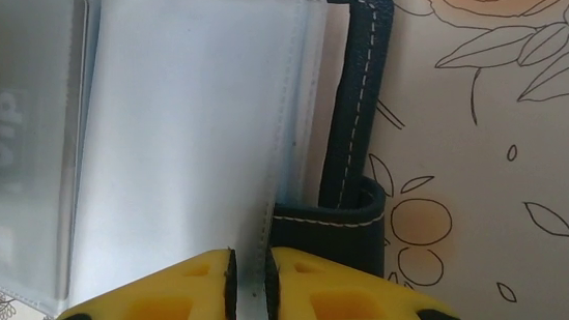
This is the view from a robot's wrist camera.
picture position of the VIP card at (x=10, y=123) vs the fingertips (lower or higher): higher
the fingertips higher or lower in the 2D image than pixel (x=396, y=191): lower
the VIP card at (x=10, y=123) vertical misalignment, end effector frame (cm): up by 1.9
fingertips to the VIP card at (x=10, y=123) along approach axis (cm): 3.6
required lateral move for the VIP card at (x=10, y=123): left
